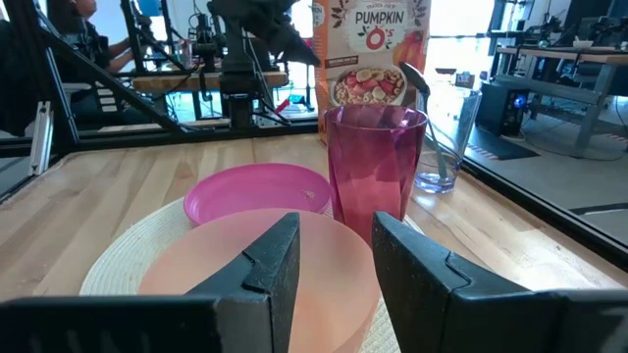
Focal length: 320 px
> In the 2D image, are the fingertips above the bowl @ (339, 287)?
Yes.
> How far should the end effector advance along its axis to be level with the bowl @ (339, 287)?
About 12.4cm along the axis.
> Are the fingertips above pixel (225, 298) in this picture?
Yes.
